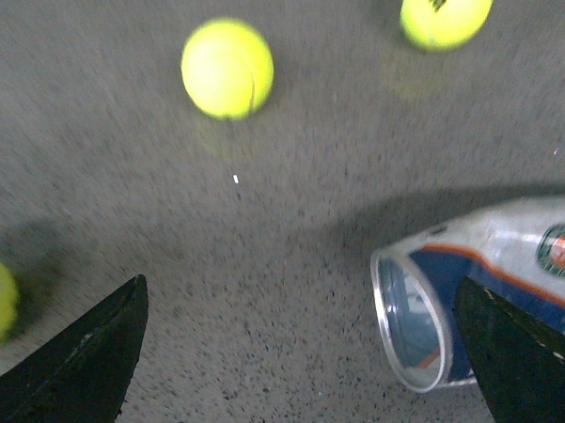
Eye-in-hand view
right shift needed to reach the can seen at (507, 245)? (yes/no)
Yes
What is the remaining forward travel for the fingers to reach the can seen at (507, 245)?
~8.7 centimetres
